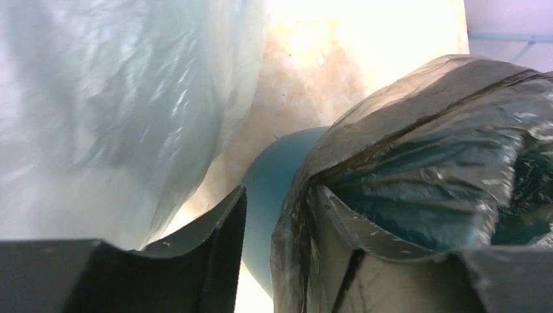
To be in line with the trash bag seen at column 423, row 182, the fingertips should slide 2.3 in right.
